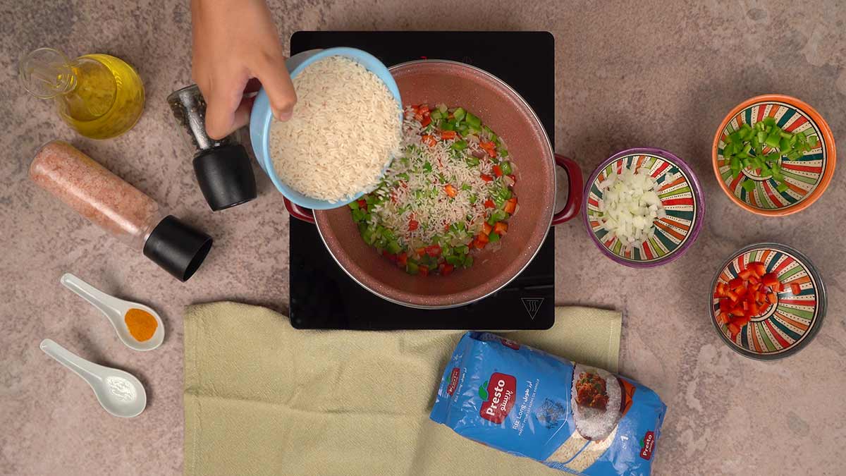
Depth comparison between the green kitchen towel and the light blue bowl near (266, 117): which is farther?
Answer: green kitchen towel
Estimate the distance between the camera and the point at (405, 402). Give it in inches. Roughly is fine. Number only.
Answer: 32
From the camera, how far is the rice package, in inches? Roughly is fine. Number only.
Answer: 30
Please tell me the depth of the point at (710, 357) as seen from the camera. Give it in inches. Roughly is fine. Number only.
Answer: 33
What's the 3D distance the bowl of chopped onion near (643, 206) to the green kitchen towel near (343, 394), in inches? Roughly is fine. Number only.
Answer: 16
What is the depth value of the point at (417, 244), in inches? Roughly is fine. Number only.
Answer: 30
